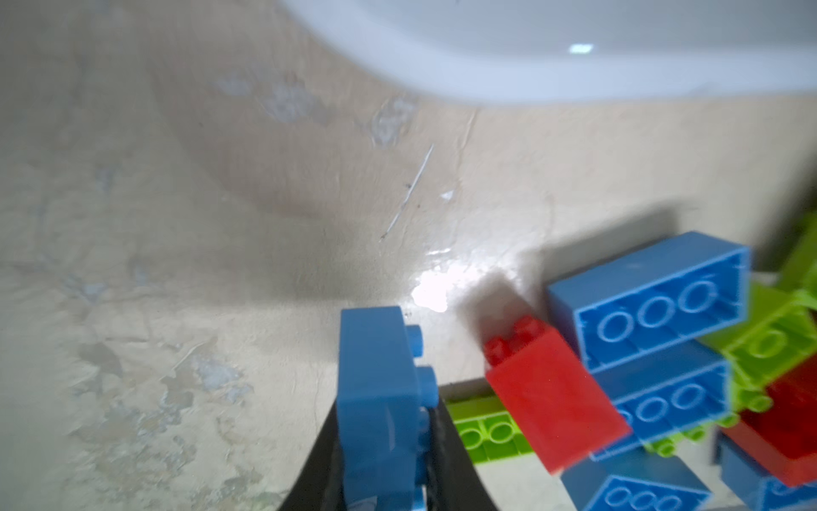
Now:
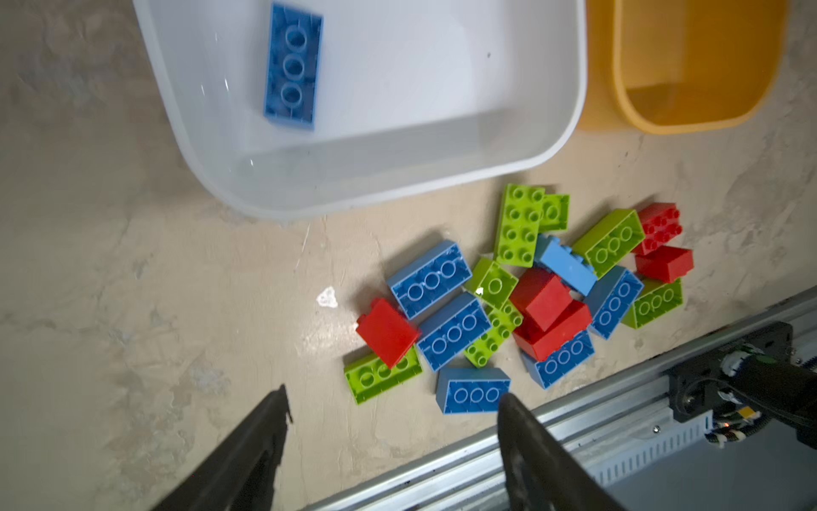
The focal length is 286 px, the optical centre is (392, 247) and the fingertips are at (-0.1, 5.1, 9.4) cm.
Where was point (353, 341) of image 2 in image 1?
[456, 372]
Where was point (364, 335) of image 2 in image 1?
[498, 382]
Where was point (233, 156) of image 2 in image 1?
out of view
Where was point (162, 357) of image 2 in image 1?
[150, 332]
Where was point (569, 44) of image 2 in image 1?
out of view
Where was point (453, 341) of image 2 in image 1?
[645, 420]
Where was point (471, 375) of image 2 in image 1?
[646, 473]
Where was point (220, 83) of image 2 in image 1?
out of view
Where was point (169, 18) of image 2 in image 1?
out of view
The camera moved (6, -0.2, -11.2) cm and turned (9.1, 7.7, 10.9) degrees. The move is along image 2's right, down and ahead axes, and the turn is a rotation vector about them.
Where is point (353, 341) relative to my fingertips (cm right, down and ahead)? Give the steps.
Same point in image 1: (456, 372)
Lens distortion: small
Without the rotation = (456, 372) rotated by (-9.1, -7.7, -10.9) degrees = (448, 414)
Shift in x = 448 - 353 = 95 px
Pixels from centre = 448 - 392 = 56 px
Depth = (focal length * move right - pixels from centre * move ahead) / shift = (286 * 6 - 56 * (-11.2)) / 95 = (1716 - (-627.2)) / 95 = 2343.2 / 95 = 24.7 cm
Right of the camera: about -3.4 cm
Down from the camera: about 7.6 cm
From the fingertips = (right, down, depth) - fingertips = (-3.4, 7.6, 24.7) - (-0.1, 5.1, 9.4) = (-3.3, 2.5, 15.3) cm
Between the fingers? no
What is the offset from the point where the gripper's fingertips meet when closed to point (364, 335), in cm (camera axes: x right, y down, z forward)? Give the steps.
Same point in image 1: (498, 382)
Lens distortion: small
Without the rotation = (498, 382) rotated by (-9.1, -7.7, -10.9) degrees = (492, 413)
Shift in x = 492 - 364 = 128 px
Pixels from centre = 492 - 392 = 100 px
Depth = (focal length * move right - pixels from centre * move ahead) / shift = (286 * 6 - 100 * (-11.2)) / 128 = (1716 - (-1120)) / 128 = 2836 / 128 = 22.2 cm
Right of the camera: about -2.2 cm
Down from the camera: about 6.4 cm
From the fingertips = (right, down, depth) - fingertips = (-2.2, 6.4, 22.2) - (-0.1, 5.1, 9.4) = (-2.1, 1.3, 12.8) cm
Between the fingers? no
